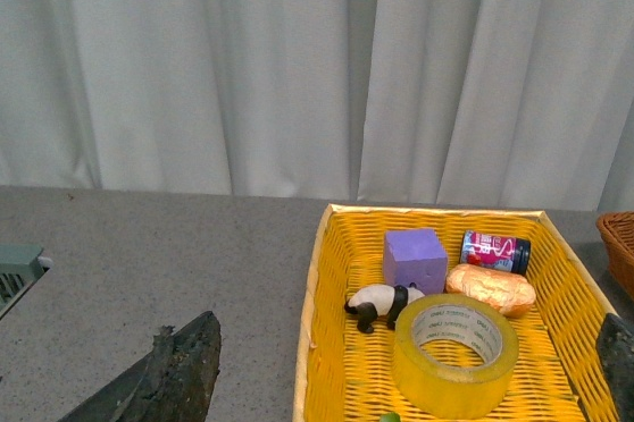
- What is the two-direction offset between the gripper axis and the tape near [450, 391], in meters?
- 0.062 m to the right and 0.224 m down
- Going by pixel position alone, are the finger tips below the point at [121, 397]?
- no
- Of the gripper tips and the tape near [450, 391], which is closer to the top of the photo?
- the gripper tips
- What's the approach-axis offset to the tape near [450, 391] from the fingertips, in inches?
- 7.2 in
